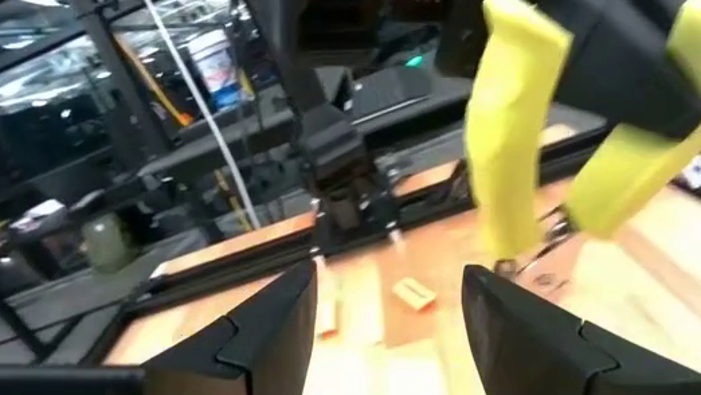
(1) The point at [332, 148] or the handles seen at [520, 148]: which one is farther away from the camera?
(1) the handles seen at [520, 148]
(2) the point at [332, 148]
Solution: (2) the point at [332, 148]
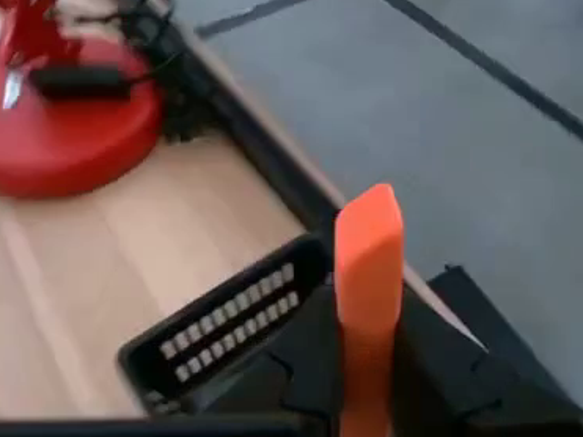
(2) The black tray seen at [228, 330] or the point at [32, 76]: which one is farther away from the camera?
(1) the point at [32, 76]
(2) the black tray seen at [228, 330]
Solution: (1) the point at [32, 76]
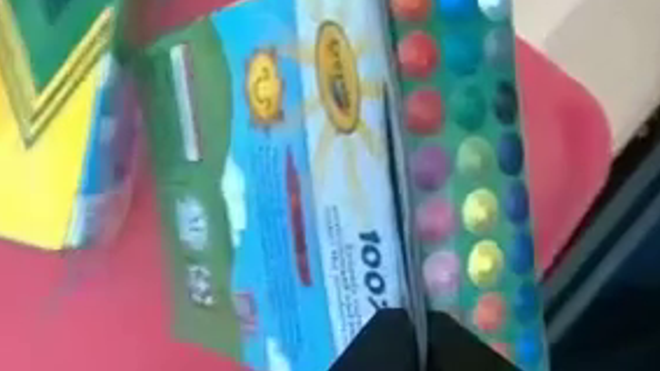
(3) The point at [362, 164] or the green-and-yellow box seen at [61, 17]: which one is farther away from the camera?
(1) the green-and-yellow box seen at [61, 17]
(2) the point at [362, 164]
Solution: (1) the green-and-yellow box seen at [61, 17]
